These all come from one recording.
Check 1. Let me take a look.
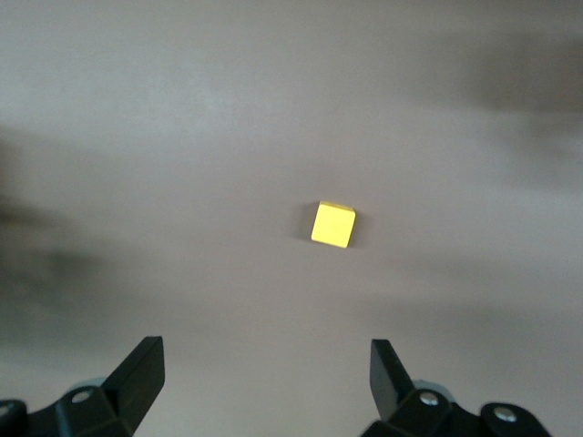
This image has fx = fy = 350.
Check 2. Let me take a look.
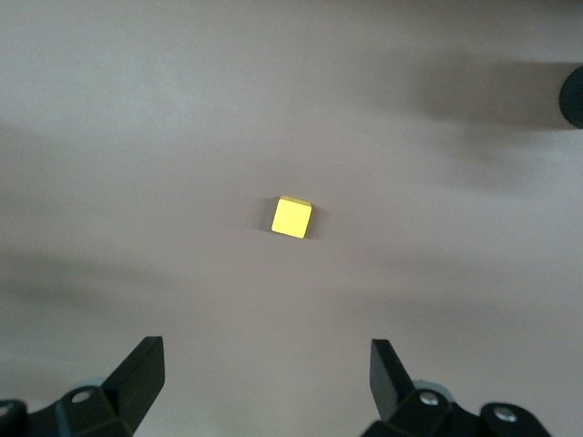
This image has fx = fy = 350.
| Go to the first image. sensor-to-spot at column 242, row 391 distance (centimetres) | 57.5 |
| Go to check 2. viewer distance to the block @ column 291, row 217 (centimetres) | 52.2 |
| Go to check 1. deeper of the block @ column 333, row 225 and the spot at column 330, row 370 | spot at column 330, row 370 |
